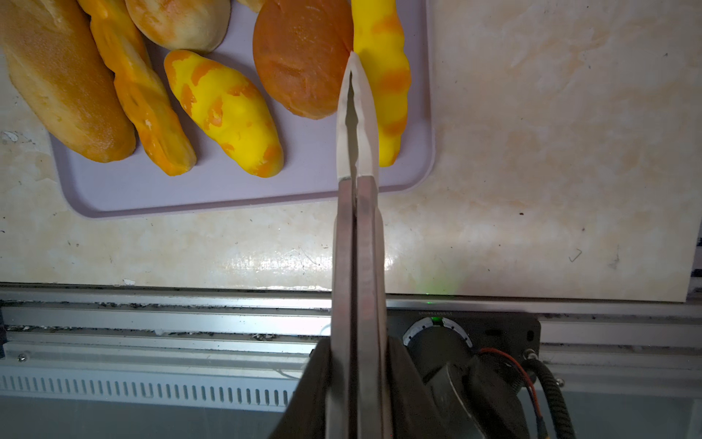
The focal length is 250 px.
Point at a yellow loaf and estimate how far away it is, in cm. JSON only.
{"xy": [142, 95], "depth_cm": 20.6}
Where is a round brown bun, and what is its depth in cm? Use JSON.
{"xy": [303, 31], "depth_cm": 17.7}
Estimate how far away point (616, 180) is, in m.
0.223
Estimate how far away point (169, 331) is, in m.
0.287
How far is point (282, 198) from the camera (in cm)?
24.7
